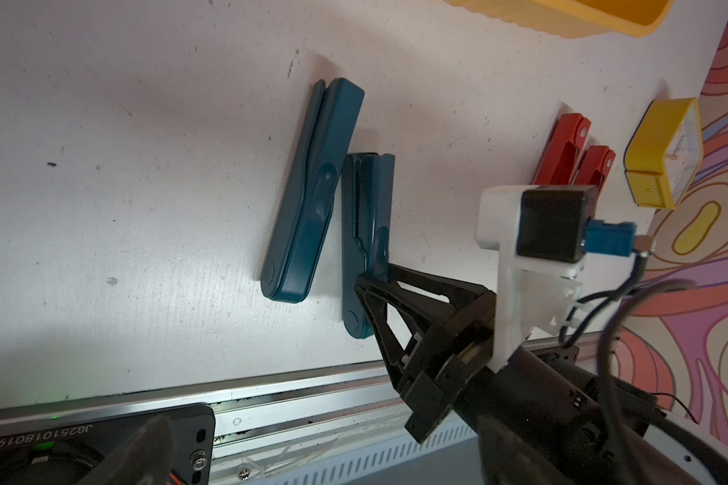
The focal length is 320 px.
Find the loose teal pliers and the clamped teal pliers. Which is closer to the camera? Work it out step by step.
Loose teal pliers: at (314, 187), depth ≈ 20.1 cm
Clamped teal pliers: at (366, 211), depth ≈ 23.0 cm
Comparison: 20.1 < 23.0
Closer to the camera: loose teal pliers
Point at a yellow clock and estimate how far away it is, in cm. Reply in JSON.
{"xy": [658, 152], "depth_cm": 42.4}
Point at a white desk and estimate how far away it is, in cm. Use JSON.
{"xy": [63, 177], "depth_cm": 16.5}
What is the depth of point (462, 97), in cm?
28.0
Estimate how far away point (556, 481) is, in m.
0.068
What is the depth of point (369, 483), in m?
0.360
